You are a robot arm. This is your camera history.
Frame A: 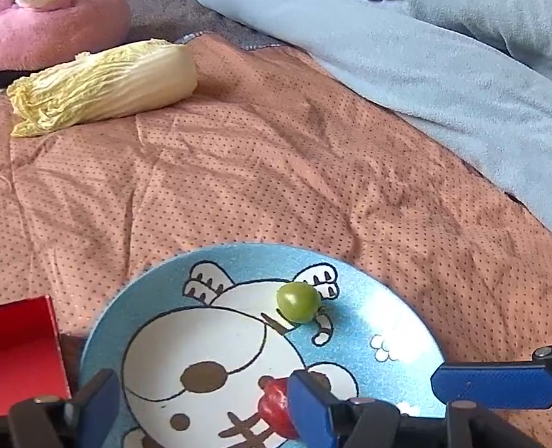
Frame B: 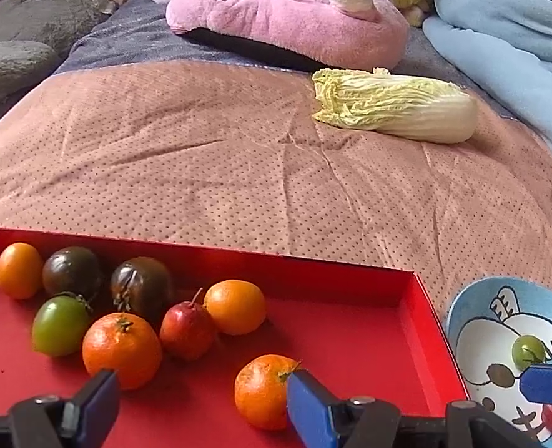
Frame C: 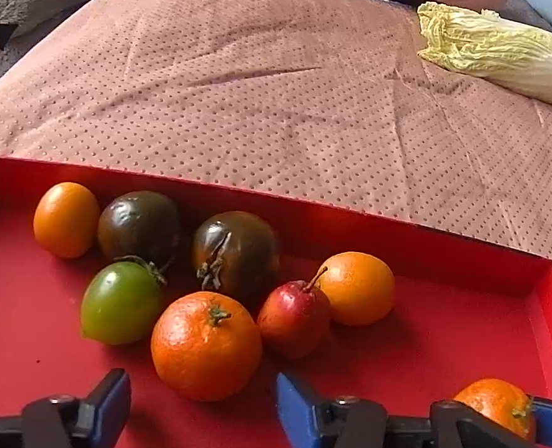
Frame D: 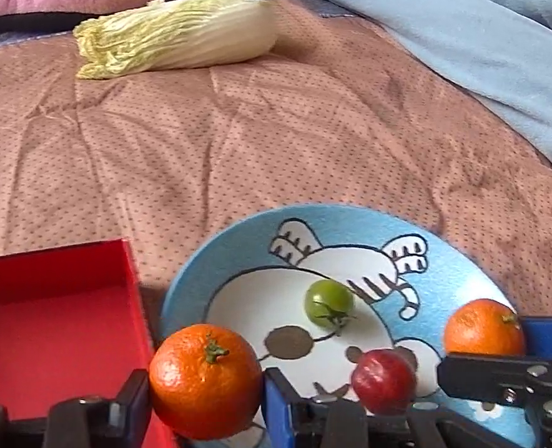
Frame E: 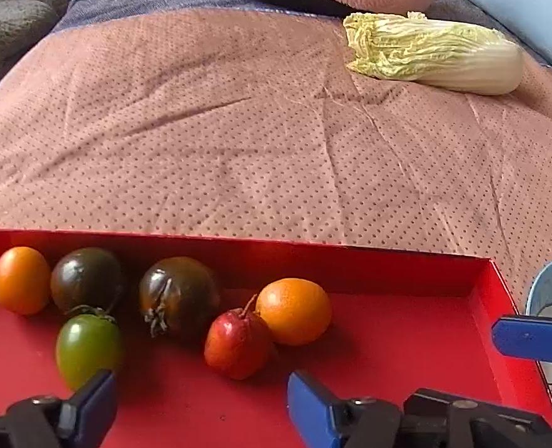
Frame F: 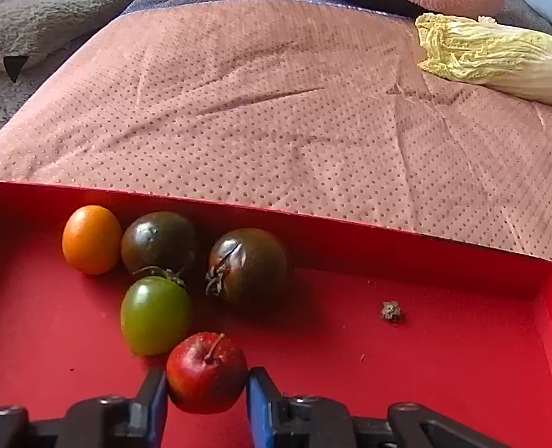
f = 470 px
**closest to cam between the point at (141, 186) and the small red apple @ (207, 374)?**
the small red apple @ (207, 374)

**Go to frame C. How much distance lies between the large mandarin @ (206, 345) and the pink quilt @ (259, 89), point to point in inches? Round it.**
9 inches

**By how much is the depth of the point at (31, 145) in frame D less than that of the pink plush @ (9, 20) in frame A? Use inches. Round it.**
5 inches

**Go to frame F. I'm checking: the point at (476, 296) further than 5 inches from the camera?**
yes

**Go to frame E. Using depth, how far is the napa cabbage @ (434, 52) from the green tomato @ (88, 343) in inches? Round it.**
17 inches

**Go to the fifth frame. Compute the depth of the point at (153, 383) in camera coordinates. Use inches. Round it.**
8 inches

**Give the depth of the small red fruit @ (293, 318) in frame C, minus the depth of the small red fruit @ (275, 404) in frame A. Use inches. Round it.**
-2 inches

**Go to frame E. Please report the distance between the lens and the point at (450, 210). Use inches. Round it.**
13 inches

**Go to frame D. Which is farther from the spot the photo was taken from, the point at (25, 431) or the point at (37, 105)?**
the point at (37, 105)

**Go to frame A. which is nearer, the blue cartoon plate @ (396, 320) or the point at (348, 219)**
the blue cartoon plate @ (396, 320)

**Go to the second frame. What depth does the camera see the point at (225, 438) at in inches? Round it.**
8 inches

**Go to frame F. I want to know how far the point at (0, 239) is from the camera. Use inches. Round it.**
9 inches

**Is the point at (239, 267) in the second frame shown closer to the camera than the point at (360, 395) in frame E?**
no

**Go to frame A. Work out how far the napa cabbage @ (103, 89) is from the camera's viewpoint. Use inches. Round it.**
17 inches

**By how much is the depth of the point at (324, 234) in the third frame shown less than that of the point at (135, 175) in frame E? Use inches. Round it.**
3 inches

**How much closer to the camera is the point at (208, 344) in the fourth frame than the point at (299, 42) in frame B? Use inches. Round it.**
18 inches

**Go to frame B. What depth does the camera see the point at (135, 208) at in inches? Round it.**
13 inches

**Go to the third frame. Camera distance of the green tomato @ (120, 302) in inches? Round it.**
6 inches

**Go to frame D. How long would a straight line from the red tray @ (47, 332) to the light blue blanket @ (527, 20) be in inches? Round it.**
22 inches

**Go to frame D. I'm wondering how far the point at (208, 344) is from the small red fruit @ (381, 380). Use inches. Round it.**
4 inches

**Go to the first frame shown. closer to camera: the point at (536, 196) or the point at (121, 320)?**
the point at (121, 320)

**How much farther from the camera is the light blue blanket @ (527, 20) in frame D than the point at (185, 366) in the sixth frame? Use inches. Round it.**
12 inches

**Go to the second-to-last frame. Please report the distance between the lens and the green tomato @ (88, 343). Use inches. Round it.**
7 inches

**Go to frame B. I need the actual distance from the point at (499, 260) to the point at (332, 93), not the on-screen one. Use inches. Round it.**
11 inches

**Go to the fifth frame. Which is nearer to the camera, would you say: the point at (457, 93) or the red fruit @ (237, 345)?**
the red fruit @ (237, 345)

